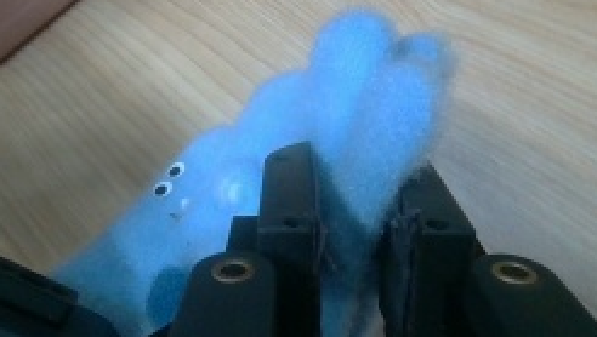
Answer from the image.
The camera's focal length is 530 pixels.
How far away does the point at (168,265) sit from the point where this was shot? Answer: 105 mm
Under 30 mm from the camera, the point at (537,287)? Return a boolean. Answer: false
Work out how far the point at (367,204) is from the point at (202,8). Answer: 172 mm
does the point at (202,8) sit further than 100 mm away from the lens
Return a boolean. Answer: true
